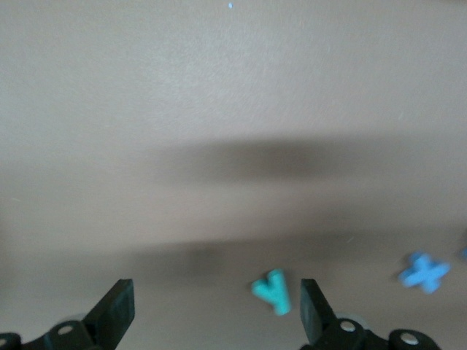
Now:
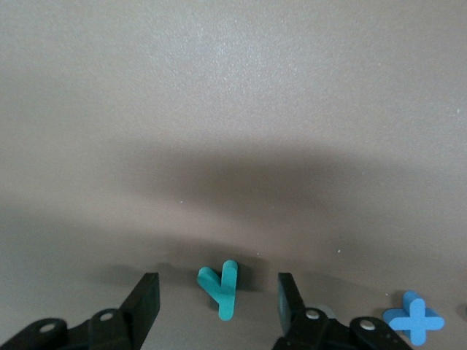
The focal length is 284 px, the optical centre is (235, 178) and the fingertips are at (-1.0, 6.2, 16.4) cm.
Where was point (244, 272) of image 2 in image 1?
[288, 273]
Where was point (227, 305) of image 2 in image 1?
[282, 303]
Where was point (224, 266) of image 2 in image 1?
[271, 275]
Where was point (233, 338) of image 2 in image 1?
[294, 326]
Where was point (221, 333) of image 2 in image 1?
[283, 325]
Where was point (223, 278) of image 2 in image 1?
[272, 284]
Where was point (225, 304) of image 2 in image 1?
[279, 302]
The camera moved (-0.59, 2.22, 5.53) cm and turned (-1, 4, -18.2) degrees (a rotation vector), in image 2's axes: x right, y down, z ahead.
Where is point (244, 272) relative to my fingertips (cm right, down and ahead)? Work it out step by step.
Match in image 1: (288, 273)
Lens distortion: small
Without the rotation = (288, 273) rotated by (1, -4, 18.2) degrees = (237, 276)
Disparity in x = 237 - 244 = -7 px, too small to triangulate
Depth ≈ 16.4 cm
Right of the camera = (x - centre x) · depth / focal length = (244 - 235) · 16.4 / 284 = 0.5 cm
Down from the camera = (y - centre y) · depth / focal length = (272 - 178) · 16.4 / 284 = 5.4 cm
From the fingertips = (right, down, depth) - fingertips = (0.5, 5.4, 16.4) - (-1.0, 6.2, 16.4) = (1.5, -0.8, 0.0) cm
Between the fingers? yes
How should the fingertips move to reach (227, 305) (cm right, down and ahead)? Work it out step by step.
Match in image 1: (282, 303)
Lens distortion: small
Without the rotation = (282, 303) rotated by (1, -4, 18.2) degrees = (222, 302)
Disparity in x = 222 - 227 = -5 px, too small to triangulate
Depth ≈ 16.2 cm
Right of the camera ≈ -0.5 cm
Down from the camera ≈ 7.4 cm
From the fingertips = (right, down, depth) - fingertips = (-0.5, 7.4, 16.2) - (-1.0, 6.2, 16.4) = (0.5, 1.2, -0.2) cm
Between the fingers? maybe
